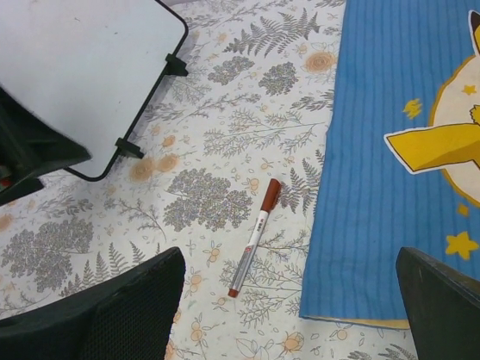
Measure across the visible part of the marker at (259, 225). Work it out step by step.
Real size ≈ 13.9 cm
Edge pixels: (232, 297), (277, 181)
Size in pixels = √((277 - 232)² + (297 - 181)²) = 124 px
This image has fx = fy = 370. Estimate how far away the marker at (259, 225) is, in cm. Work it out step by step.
Distance = focal length × real size / size in pixels = 370 × 13.9 / 124 = 41.5 cm
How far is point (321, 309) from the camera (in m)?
0.35
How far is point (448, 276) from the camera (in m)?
0.11
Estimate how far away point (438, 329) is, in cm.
11.0
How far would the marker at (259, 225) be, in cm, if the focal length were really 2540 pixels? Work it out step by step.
Distance = focal length × real size / size in pixels = 2540 × 13.9 / 124 = 284.7 cm
